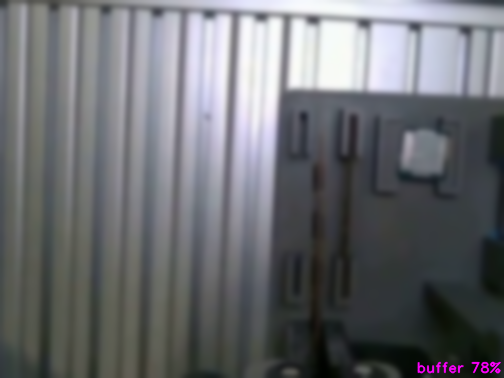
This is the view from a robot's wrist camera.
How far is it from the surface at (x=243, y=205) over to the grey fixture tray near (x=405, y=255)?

Approx. 13.0 cm.

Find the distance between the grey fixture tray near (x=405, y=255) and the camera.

Approx. 36.8 cm.

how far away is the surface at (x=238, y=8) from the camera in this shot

Approx. 37.0 cm.

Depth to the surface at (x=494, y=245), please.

Approx. 34.5 cm.

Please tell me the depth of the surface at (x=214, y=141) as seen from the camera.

Approx. 37.8 cm.

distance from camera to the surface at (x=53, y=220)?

Approx. 38.9 cm.

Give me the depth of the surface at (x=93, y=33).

Approx. 37.8 cm.

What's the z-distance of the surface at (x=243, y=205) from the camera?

Approx. 38.0 cm.

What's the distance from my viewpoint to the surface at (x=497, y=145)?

Approx. 34.4 cm.

